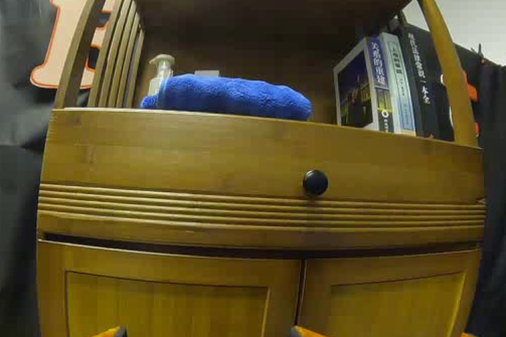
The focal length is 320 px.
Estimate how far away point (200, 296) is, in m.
0.291
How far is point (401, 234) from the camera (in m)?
0.295
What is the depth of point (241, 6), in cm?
57.9
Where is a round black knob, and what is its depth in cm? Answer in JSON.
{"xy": [315, 183], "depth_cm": 28.7}
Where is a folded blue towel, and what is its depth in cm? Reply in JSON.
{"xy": [230, 96], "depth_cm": 33.4}
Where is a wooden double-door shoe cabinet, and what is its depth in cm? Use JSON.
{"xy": [261, 219], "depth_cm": 29.2}
